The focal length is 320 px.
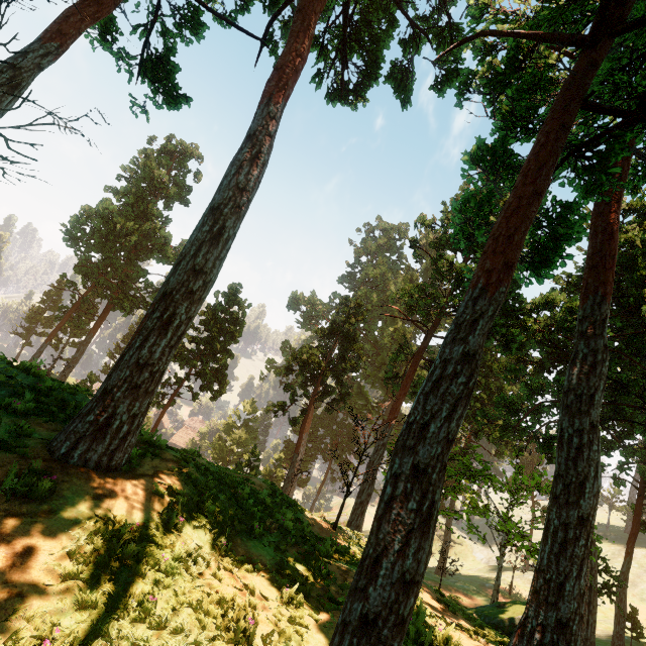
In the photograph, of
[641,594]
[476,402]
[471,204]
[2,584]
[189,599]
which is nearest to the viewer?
[2,584]

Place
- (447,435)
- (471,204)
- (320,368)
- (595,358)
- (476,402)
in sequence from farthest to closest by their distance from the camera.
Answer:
1. (476,402)
2. (320,368)
3. (595,358)
4. (471,204)
5. (447,435)

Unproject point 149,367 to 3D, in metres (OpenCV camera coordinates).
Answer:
(-3.94, 1.02, 7.36)

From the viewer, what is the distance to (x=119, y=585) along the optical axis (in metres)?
4.63

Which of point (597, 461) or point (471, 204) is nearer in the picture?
point (471, 204)

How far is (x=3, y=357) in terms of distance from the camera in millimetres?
9156

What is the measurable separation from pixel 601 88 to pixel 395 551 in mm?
8970

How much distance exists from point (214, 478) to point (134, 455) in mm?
2895

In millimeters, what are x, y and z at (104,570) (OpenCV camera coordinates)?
(-3190, 3617, 4715)

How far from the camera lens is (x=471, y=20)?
7.57m

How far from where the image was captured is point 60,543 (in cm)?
475

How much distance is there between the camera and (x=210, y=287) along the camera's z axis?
834cm

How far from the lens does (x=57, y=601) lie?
4.00 metres

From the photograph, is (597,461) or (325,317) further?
(325,317)

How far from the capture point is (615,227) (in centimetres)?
1134

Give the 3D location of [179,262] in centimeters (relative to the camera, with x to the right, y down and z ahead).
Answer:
(-357, -149, 802)

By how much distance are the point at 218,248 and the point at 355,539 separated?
14.4m

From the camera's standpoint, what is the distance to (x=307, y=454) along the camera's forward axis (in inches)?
2411

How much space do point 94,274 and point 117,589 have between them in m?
44.2

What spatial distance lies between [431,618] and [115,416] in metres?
9.78

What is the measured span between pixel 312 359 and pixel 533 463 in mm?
57327

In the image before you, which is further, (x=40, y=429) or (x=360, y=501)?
(x=360, y=501)

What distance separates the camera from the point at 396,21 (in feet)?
58.6
